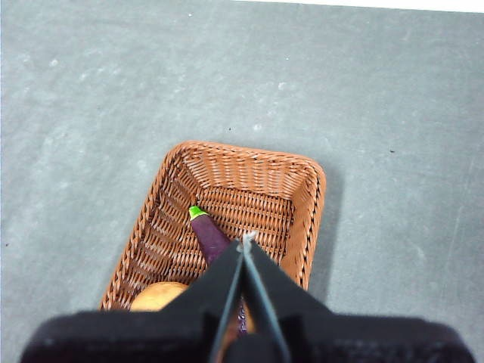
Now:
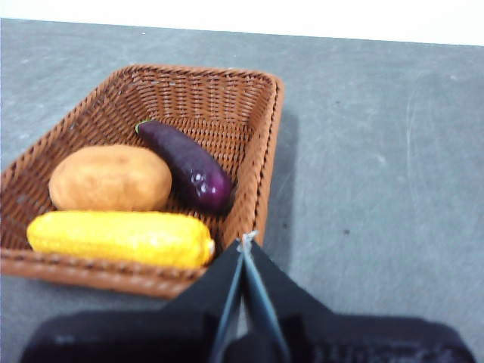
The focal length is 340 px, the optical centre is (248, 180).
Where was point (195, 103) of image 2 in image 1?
[241, 178]
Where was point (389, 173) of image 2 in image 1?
[423, 275]
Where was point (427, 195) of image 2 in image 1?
[453, 310]
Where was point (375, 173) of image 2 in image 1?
[409, 274]
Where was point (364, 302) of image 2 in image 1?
out of view
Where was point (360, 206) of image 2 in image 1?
hidden
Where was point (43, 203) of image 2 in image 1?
hidden
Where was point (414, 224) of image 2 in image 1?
hidden
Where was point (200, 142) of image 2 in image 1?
[246, 226]
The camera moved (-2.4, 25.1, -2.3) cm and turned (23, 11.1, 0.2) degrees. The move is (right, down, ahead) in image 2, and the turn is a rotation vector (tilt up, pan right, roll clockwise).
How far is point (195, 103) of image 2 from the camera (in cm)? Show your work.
Same point in image 1: (241, 178)
Lens distortion: small
Without the rotation = (241, 178) rotated by (-23, -11.1, -0.2) degrees = (170, 324)
Shift in y = 324 - 103 = 221 px
Pixels from centre = 324 - 180 = 144 px
Depth = (focal length * move down - pixels from centre * move ahead) / shift = (340 * 25.1 - 144 * (-2.3)) / 221 = (8534 - (-331.2)) / 221 = 8865.2 / 221 = 40.1 cm
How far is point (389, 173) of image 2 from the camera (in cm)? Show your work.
Same point in image 1: (423, 275)
Lens distortion: small
Without the rotation = (423, 275) rotated by (-23, -11.1, -0.2) degrees = (374, 433)
Shift in y = 433 - 173 = 260 px
Pixels from centre = 433 - 180 = 253 px
Depth = (focal length * move down - pixels from centre * move ahead) / shift = (340 * 25.1 - 253 * (-2.3)) / 260 = (8534 - (-581.9)) / 260 = 9115.9 / 260 = 35.1 cm
